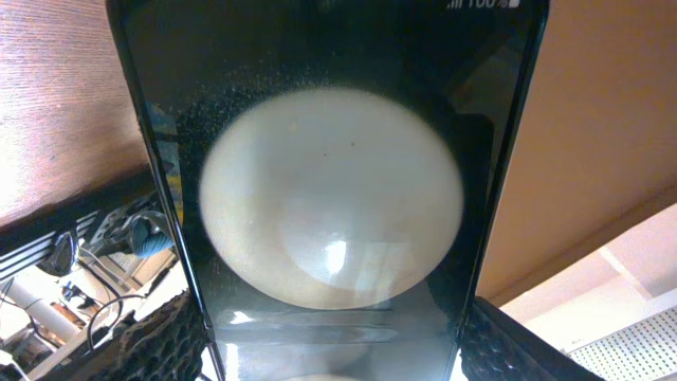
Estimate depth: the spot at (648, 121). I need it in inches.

Around 30.4 in.

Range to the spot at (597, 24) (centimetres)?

Around 73.1 cm.

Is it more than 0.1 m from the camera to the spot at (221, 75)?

No.

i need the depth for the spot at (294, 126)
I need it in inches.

Around 2.5 in.

